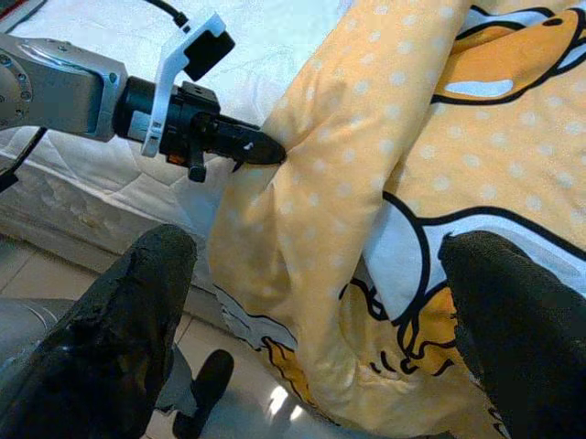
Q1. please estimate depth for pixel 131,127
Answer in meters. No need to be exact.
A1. 0.26

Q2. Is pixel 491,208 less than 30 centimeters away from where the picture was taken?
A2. Yes

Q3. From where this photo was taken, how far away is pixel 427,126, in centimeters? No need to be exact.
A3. 28

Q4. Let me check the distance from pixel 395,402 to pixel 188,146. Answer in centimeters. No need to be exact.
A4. 31

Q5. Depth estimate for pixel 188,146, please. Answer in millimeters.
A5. 281

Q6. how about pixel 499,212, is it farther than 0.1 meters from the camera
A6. Yes

